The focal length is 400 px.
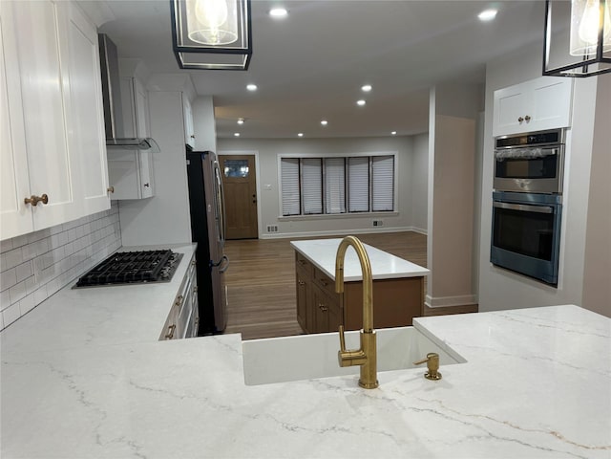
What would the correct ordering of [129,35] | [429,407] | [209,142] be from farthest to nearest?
[209,142]
[129,35]
[429,407]

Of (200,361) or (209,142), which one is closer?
(200,361)

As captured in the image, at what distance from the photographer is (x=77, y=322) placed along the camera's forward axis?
1615mm

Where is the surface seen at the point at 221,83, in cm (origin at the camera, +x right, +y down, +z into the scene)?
(-81, -141, 384)

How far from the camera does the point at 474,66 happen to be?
3484mm

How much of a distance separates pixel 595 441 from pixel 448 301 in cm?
374

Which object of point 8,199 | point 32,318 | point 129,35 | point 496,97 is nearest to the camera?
point 8,199

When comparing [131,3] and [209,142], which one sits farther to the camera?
[209,142]

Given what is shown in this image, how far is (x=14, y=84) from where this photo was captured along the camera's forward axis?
115 centimetres

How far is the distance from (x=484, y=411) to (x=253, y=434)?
0.51m

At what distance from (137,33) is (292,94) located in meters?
2.19

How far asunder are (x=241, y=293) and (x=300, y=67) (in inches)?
115

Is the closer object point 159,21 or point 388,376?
point 388,376

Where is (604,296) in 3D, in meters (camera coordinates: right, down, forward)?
(1.98, 0.45, 2.63)

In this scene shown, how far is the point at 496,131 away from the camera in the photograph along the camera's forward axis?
3.29 metres

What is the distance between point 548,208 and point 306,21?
6.71 feet

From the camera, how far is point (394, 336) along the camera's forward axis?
1.48 m

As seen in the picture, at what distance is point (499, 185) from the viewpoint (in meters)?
3.27

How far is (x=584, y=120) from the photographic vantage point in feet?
8.21

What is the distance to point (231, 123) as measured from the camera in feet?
22.1

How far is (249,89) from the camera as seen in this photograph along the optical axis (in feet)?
13.6

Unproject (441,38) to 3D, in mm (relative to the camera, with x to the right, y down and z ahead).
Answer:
(939, -1315, 2742)

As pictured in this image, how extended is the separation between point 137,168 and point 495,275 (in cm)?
308
